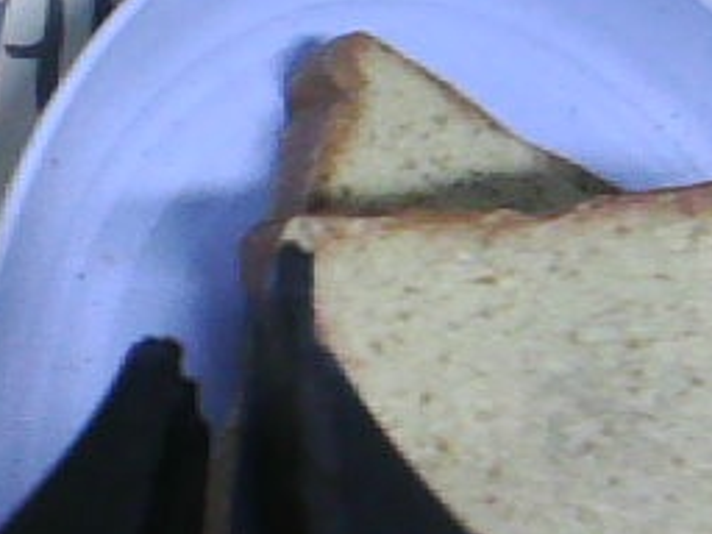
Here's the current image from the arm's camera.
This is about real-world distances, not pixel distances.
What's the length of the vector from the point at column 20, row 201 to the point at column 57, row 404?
My estimate is 4.3 centimetres.
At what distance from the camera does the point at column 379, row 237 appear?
The camera is 19.3 centimetres from the point at column 379, row 237.
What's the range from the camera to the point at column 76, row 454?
It's 10.0 centimetres away.
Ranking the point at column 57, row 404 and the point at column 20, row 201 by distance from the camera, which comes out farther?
The point at column 57, row 404, it's more distant.
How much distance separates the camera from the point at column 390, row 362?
Looks like 19.2 centimetres.
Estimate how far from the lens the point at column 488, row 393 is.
Approximately 19.8 centimetres.
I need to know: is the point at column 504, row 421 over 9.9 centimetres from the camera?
yes
